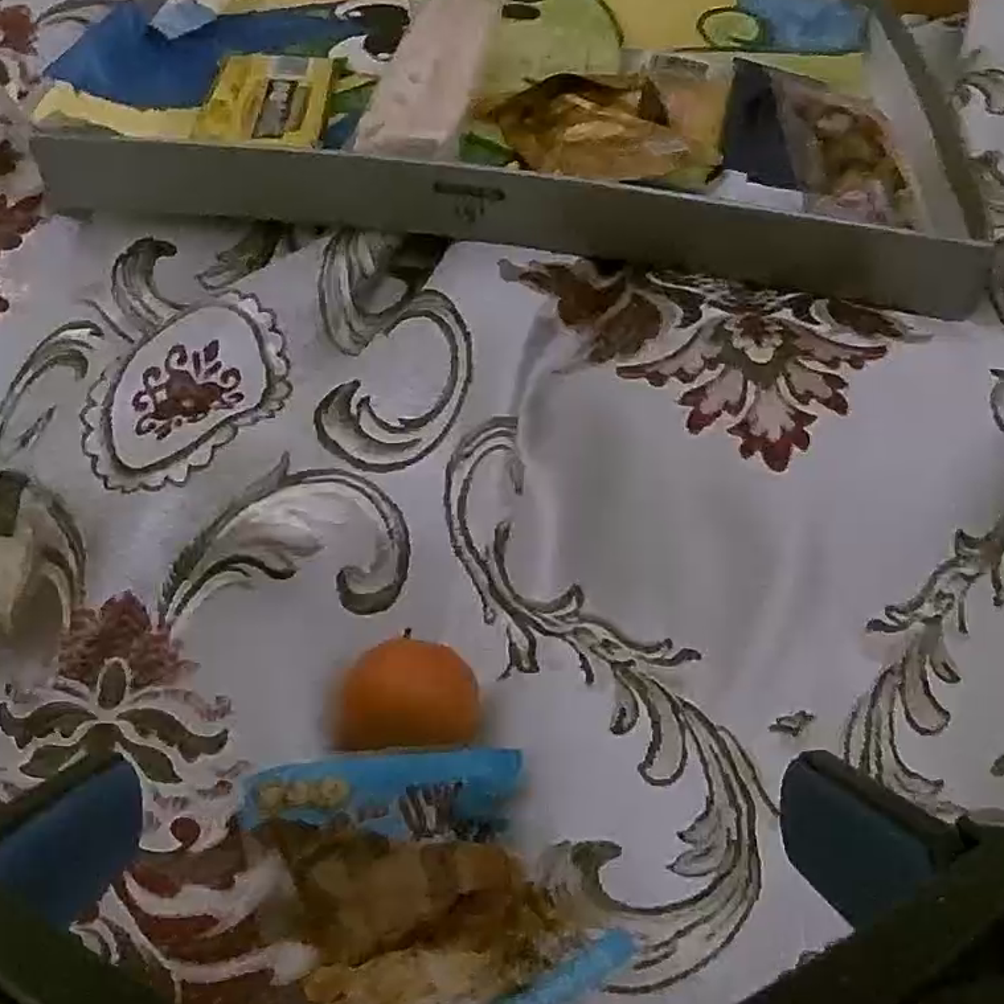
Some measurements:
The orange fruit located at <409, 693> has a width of 1.5 in.
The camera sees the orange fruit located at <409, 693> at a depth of 9.8 in.
